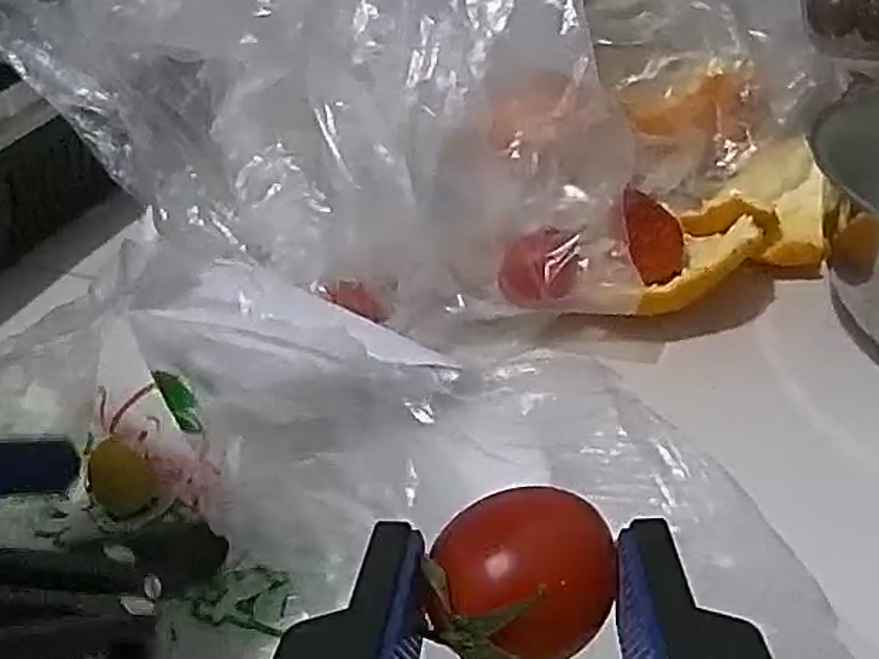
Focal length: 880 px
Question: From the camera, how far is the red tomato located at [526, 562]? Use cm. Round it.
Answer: 11 cm

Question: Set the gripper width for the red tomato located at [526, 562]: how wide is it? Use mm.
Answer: 27 mm

